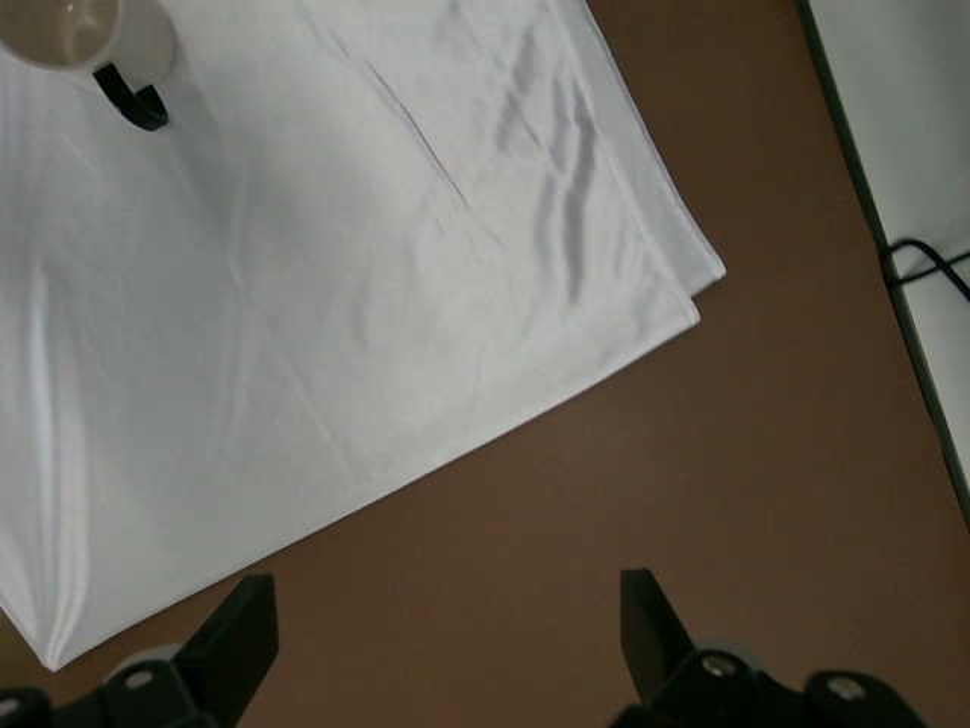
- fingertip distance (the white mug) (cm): 42.0
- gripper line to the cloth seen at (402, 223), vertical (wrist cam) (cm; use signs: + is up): 14.1
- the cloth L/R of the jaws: left
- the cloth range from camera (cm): 49.6
